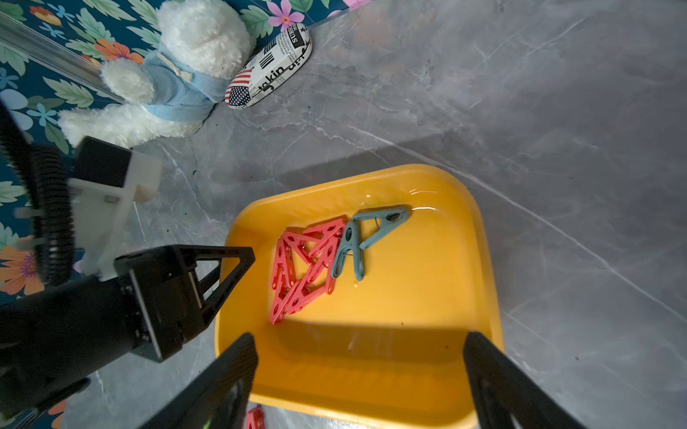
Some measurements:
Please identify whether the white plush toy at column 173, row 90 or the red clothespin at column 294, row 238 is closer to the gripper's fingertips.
the red clothespin
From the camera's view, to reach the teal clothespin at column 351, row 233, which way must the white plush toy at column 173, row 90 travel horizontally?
right
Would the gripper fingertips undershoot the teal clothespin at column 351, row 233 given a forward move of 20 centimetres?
no
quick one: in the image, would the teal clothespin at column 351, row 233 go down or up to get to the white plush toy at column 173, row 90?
up
